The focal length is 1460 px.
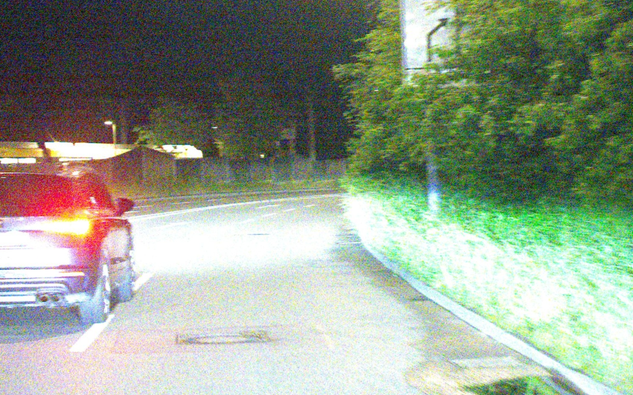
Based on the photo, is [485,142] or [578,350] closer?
[578,350]

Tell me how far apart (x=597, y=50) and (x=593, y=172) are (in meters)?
1.99

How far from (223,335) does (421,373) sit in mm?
3130

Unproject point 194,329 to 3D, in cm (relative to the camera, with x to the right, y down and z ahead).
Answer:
(-115, 124, 1378)

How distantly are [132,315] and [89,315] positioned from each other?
1908 mm

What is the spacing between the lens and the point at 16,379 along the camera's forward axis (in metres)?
10.6

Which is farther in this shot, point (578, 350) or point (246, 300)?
point (246, 300)

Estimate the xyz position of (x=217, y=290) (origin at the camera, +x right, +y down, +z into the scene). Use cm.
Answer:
(-124, 115, 1823)

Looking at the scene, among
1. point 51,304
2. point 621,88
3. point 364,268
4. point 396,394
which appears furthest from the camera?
point 364,268

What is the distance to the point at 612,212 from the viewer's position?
15.5 metres

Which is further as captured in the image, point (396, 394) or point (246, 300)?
point (246, 300)

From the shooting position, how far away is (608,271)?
13159 mm

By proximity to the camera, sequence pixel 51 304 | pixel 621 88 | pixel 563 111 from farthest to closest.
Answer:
pixel 563 111
pixel 621 88
pixel 51 304

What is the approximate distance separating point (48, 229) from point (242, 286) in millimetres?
6167

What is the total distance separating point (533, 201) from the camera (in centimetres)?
1751

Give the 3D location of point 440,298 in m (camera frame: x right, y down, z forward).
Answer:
(1.38, 1.11, 16.24)

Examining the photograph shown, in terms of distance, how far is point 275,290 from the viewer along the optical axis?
59.9 ft

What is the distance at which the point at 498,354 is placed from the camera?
11641mm

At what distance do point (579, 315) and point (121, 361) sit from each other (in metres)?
3.62

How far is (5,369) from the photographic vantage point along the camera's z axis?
36.7 ft

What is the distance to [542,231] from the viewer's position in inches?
649

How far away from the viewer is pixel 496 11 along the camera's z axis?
61.1 feet

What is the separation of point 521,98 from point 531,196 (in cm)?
114
